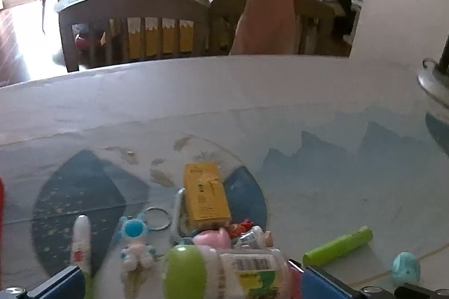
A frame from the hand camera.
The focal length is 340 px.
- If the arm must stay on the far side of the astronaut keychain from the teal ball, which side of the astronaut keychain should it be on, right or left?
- Left.
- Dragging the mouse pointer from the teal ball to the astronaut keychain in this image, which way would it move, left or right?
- Left.
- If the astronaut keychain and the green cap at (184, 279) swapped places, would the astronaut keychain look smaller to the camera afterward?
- No.
